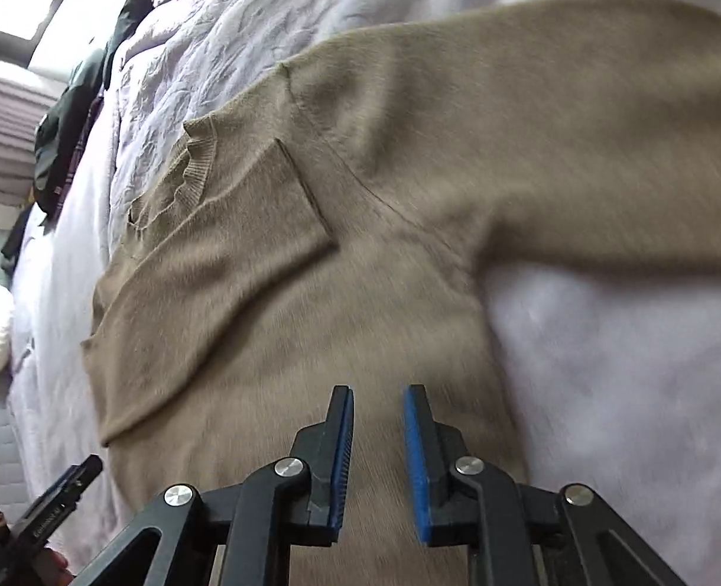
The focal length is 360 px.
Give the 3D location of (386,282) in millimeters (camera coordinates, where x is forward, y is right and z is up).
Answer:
(144, 10, 4)

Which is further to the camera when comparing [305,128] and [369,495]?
[305,128]

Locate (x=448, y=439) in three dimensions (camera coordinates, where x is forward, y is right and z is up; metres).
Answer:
(0.089, 0.023, -0.039)

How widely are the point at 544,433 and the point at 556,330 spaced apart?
37 mm

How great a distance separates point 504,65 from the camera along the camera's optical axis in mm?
130

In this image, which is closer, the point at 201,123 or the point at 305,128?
the point at 305,128

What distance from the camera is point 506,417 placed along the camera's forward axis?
0.113 meters

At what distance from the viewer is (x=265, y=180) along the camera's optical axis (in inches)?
7.75

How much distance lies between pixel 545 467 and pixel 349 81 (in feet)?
0.669

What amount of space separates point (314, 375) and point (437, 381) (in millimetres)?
58

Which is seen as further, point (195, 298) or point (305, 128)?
point (195, 298)

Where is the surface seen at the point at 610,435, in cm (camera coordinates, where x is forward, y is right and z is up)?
(9.4, 8.5, -4.8)

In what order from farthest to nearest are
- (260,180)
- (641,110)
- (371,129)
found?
(260,180)
(371,129)
(641,110)

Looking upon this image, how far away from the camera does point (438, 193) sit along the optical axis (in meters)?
0.140

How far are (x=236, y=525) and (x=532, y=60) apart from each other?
7.47 inches

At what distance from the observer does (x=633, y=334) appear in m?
0.096

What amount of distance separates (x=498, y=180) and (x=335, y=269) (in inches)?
3.11

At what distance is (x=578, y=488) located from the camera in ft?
0.205

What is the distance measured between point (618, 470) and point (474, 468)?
66 mm

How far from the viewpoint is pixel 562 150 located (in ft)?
0.384

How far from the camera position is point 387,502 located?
130 millimetres

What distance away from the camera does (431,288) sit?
13.3 centimetres

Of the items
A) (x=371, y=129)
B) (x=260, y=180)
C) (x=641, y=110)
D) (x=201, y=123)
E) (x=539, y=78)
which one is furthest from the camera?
(x=201, y=123)
